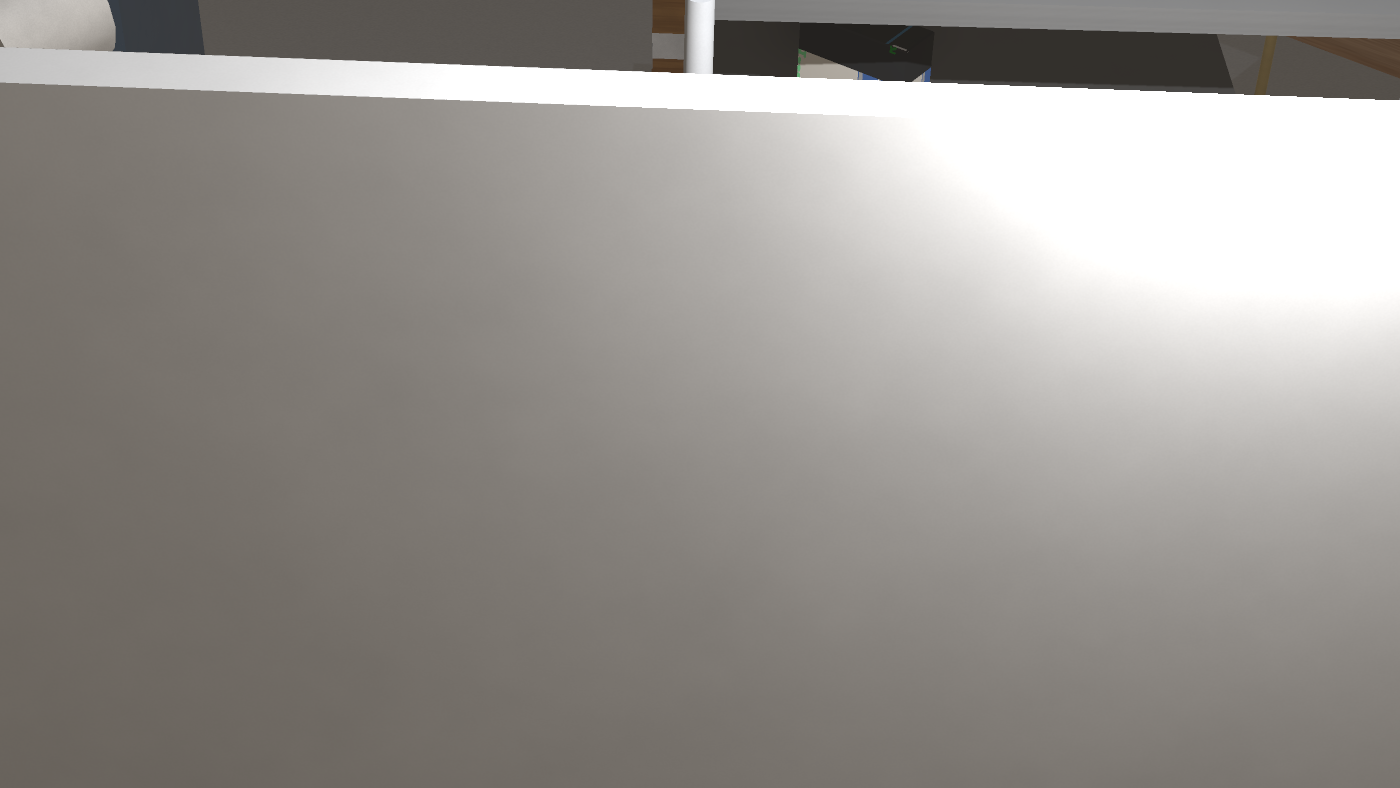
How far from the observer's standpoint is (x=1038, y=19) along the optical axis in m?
0.98

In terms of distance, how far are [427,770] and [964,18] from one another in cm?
38.9

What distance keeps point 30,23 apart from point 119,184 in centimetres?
65.4

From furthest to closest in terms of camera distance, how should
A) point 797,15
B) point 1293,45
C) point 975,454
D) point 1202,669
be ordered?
point 1293,45, point 797,15, point 1202,669, point 975,454

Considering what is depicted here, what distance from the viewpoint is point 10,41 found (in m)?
1.29

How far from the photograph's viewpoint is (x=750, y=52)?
1.36m

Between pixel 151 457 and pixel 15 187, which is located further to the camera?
pixel 151 457

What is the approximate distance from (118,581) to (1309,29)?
54.2 cm

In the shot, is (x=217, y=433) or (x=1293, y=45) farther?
(x=1293, y=45)

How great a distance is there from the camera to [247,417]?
0.75 metres

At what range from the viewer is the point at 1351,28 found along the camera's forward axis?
3.221ft

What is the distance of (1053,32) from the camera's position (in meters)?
1.39

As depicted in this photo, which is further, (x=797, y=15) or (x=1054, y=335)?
(x=797, y=15)

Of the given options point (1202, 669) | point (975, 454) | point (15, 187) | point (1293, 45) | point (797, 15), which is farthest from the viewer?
point (1293, 45)

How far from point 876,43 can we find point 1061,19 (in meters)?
0.24

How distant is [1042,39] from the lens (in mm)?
1384

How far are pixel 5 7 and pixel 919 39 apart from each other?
51.1 centimetres

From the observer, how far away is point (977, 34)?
54.59 inches

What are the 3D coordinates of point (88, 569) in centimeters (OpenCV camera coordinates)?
(-21.0, 6.0, 79.4)

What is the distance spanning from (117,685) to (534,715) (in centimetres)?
15.0

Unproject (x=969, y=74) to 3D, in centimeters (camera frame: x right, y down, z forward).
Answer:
(15.7, -18.7, 135.0)

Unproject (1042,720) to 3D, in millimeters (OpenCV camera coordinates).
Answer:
(122, 116, 824)

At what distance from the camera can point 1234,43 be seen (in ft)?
10.44
